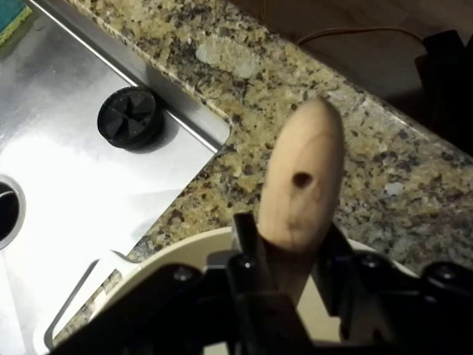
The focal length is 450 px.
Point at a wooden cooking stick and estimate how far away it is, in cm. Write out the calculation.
Position in the image: (298, 204)
Edges: (262, 192), (335, 207)
Apparent span = √((335 - 262)² + (207 - 192)²) = 75 px
Actual span ≈ 2.3 cm
Distance from the camera = focal length × actual span / apparent span = 450 × 2.3 / 75 = 13.8 cm
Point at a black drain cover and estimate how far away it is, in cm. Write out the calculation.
Position in the image: (130, 120)
Edges: (98, 128), (159, 108)
Apparent span = √((159 - 98)² + (128 - 108)²) = 64 px
Actual span ≈ 8.4 cm
Distance from the camera = focal length × actual span / apparent span = 450 × 8.4 / 64 = 59.1 cm
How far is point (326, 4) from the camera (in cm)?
129.8
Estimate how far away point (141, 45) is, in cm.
42.9
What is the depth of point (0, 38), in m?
0.663
